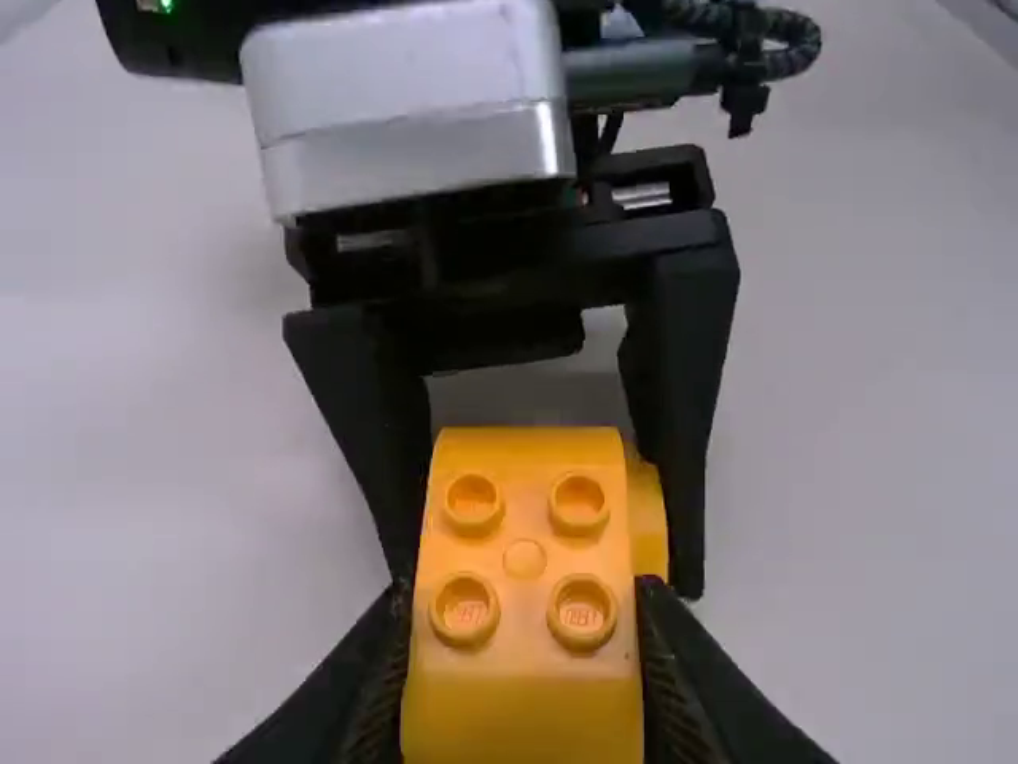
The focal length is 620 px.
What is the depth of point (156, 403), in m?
0.21
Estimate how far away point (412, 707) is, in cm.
8.1
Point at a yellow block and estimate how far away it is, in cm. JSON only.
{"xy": [525, 651], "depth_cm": 8.3}
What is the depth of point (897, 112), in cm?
31.4
